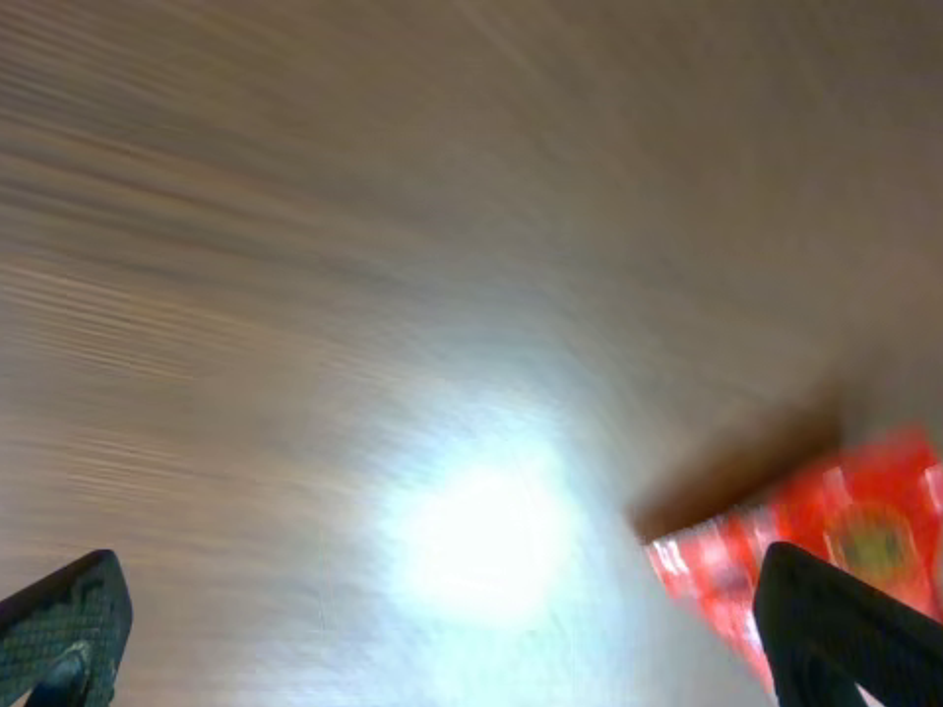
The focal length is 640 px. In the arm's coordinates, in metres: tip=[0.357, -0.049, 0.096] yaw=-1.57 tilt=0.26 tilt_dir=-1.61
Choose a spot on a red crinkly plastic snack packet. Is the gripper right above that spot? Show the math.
Red crinkly plastic snack packet: pixel (863, 509)
Spot straight below the gripper: (348, 310)
Gap right in the picture: about 0.190 m
Gap up in the picture: about -0.090 m
Picture right, in the arm's axes = (cos(yaw), sin(yaw)) = (cos(-1.57), sin(-1.57)) = (0.001, -1.000)
Picture up, in the arm's axes = (-sin(yaw), cos(yaw)) = (1.000, 0.001)
Move = gap right * picture right + gap up * picture up = 0.190 * (0.001, -1.000) + (-0.090) * (1.000, 0.001) = (-0.090, -0.190) m
Goal = tip + move = (0.357, -0.049) + (-0.090, -0.190) = (0.267, -0.239) m
Length of the move = sqrt((-0.090)^2 + (-0.190)^2) = 0.210 m
Lined up (within 0.02 m)? 0.210 >= 0.02, so no
